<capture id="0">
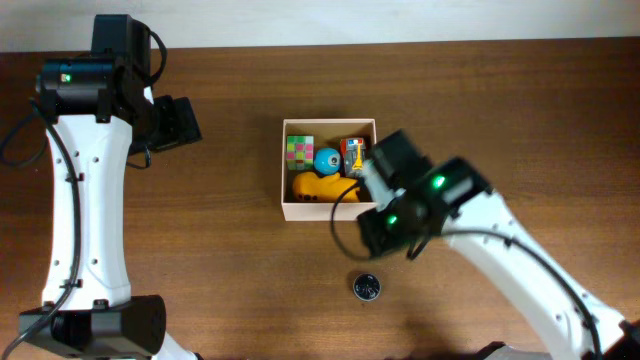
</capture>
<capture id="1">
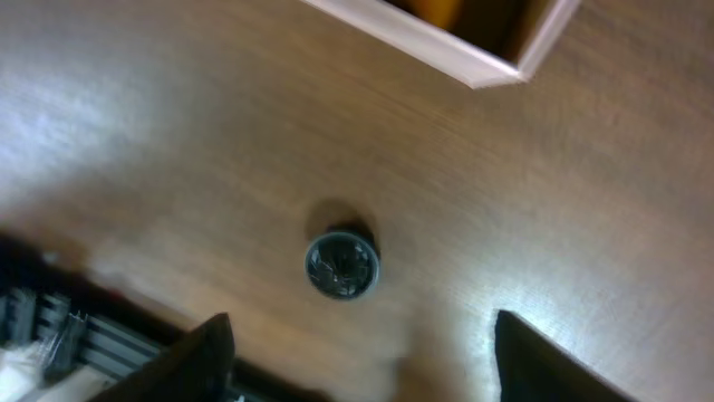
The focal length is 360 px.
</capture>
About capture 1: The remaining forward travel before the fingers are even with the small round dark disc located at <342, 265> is 134mm.
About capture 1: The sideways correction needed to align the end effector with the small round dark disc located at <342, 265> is 8mm left.
